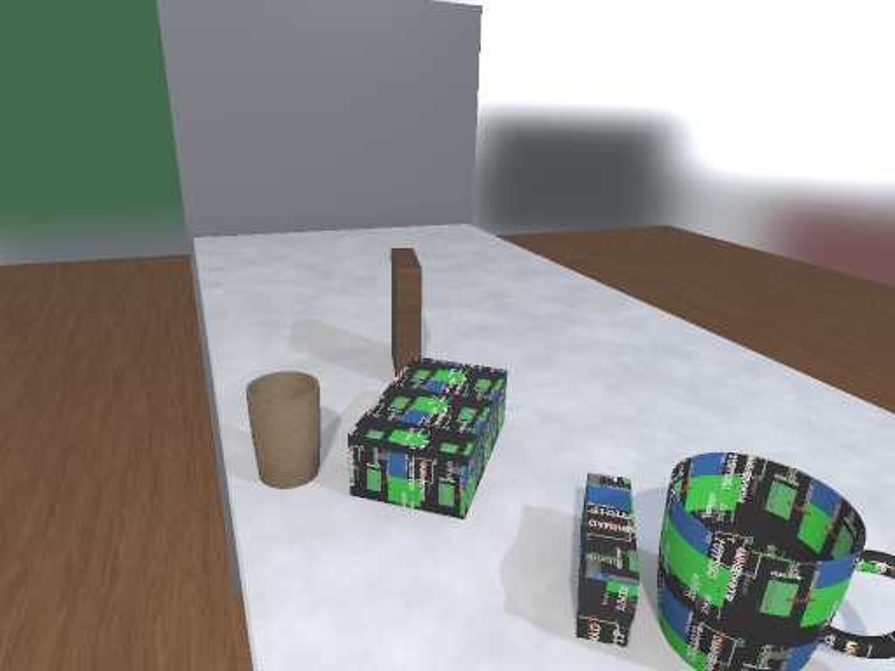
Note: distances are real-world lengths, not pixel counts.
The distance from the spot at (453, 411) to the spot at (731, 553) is 21.1 cm.
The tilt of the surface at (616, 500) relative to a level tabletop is 0°.
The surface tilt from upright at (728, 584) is 2°.
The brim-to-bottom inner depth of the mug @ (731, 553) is 7.9 cm.
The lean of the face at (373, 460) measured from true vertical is 0°.
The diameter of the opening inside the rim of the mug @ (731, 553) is 8.2 cm.
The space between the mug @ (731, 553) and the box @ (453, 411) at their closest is 12.0 cm.
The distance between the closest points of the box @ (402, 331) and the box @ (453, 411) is 4.4 cm.
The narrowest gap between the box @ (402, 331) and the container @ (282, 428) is 13.6 cm.
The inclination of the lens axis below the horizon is 21°.
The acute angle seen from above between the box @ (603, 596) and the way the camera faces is 13°.
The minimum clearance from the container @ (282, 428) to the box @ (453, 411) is 3.0 cm.
